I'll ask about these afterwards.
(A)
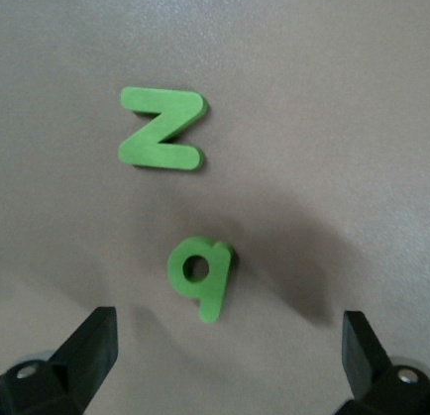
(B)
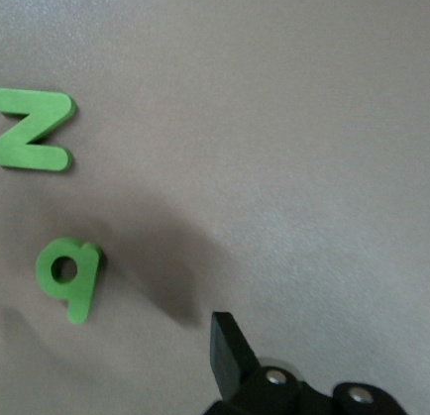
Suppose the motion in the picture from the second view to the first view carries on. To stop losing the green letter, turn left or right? right
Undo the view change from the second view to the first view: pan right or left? right
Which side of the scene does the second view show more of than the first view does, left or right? right
